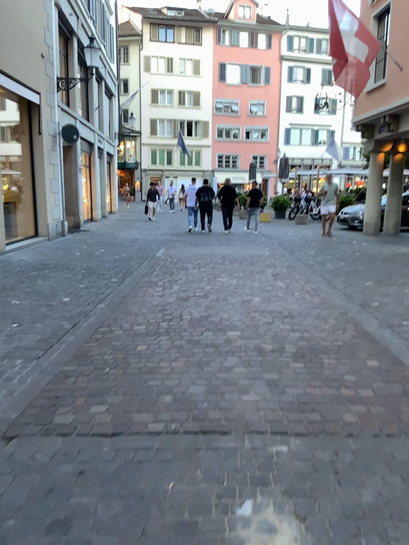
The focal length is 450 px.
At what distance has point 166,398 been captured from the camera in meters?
2.80

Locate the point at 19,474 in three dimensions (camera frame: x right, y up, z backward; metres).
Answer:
(-0.83, -0.94, -2.04)

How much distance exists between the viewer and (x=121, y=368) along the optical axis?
3.30 metres

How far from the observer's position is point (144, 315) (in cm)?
470

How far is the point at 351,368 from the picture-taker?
3.29m

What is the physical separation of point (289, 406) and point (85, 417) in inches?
46.9

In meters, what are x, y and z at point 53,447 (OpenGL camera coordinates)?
(-0.75, -0.91, -2.26)

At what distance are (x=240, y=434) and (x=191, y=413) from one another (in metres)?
0.35

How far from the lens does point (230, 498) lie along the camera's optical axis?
1852 mm

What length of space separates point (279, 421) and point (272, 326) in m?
1.83

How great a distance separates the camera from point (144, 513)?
1.77m

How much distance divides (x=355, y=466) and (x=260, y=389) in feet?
2.94

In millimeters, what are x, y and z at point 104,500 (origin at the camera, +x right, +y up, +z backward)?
(-407, -959, -1848)

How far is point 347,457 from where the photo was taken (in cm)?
216

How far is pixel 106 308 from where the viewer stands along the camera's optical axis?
499 cm

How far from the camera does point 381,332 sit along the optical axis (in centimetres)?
420

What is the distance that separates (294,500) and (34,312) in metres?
3.61
